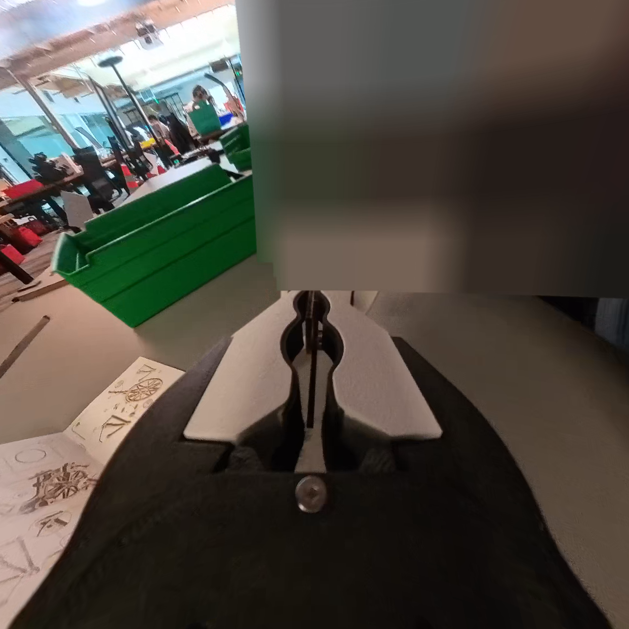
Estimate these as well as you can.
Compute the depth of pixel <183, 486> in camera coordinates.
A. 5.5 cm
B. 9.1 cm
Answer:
A
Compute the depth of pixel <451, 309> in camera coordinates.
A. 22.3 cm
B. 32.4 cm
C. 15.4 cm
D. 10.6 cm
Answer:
A
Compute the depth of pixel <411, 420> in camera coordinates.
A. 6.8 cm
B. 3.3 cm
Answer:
A
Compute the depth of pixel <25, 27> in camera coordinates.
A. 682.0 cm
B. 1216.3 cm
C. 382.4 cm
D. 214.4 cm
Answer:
C
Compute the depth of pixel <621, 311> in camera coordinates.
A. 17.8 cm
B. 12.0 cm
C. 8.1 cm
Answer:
A
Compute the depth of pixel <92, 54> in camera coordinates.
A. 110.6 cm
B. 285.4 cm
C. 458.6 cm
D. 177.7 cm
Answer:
C
